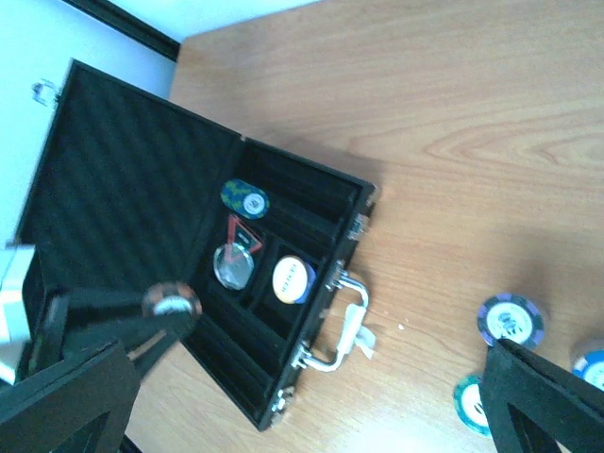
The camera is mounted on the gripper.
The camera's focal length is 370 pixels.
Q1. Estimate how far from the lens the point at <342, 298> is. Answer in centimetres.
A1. About 40.4cm.

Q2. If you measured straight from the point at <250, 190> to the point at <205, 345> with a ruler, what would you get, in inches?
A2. Just about 8.6in.

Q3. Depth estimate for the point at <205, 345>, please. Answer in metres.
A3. Around 0.496m.

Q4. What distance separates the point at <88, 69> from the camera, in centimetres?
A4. 39.8cm, roughly.

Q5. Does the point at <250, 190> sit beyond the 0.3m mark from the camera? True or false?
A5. true

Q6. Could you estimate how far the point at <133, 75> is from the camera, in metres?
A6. Roughly 0.683m from the viewpoint.

